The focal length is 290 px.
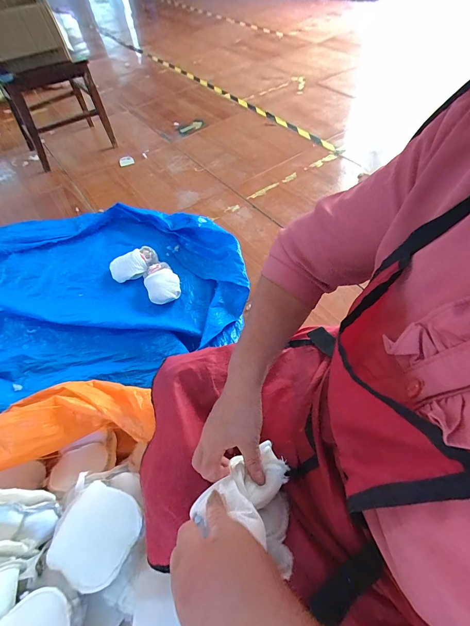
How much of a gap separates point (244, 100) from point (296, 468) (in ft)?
7.692

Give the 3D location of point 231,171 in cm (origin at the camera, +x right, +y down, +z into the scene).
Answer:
(-2.0, -74.8, 154.7)

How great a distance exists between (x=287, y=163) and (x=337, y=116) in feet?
2.068

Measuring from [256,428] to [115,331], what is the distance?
29.68 inches

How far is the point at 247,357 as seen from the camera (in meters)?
0.368

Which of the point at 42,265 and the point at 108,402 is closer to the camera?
the point at 108,402

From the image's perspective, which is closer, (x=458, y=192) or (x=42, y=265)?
(x=458, y=192)

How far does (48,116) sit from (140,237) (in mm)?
1185

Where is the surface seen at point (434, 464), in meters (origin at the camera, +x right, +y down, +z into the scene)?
(0.119, 0.090, 0.175)

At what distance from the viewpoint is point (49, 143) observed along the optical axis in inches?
60.40

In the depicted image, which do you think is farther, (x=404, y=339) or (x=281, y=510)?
(x=281, y=510)

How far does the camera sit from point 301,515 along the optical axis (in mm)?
352

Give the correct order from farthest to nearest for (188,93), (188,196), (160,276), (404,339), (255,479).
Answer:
(188,93), (188,196), (160,276), (255,479), (404,339)

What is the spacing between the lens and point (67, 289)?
108.4 centimetres

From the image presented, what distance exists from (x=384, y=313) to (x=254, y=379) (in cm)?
17.3

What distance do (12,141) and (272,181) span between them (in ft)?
5.320

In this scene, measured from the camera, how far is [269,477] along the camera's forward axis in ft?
1.174

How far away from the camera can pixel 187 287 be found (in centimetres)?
109.0

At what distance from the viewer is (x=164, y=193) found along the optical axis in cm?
142.4

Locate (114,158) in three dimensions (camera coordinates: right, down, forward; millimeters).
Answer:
(-658, -844, 1608)

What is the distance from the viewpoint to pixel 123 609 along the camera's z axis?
0.504m

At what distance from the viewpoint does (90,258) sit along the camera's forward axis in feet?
3.869

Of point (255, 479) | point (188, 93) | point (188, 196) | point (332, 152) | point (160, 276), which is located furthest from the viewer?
point (188, 93)
